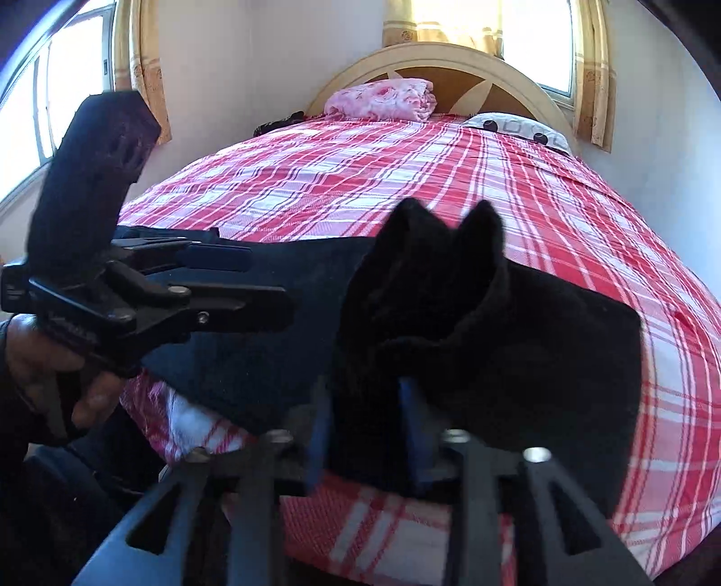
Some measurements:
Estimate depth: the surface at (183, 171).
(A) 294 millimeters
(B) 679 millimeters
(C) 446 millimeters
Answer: B
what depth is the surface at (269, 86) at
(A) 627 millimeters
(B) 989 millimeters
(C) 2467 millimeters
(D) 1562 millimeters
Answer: D
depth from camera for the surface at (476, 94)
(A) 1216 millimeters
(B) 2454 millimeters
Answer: A
